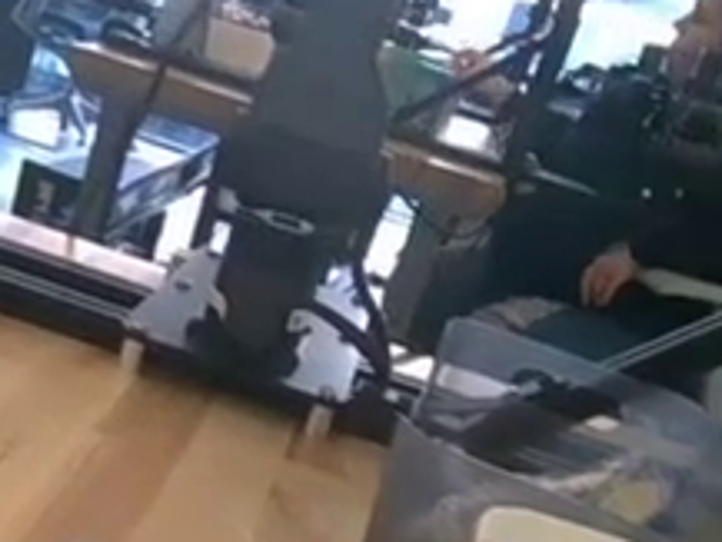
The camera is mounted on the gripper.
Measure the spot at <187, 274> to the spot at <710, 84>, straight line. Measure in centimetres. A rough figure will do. Approx. 143 centimetres
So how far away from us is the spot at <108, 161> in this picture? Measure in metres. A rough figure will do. Approx. 1.95 metres
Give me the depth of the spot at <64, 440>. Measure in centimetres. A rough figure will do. Approx. 47 centimetres
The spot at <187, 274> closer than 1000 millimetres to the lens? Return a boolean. True
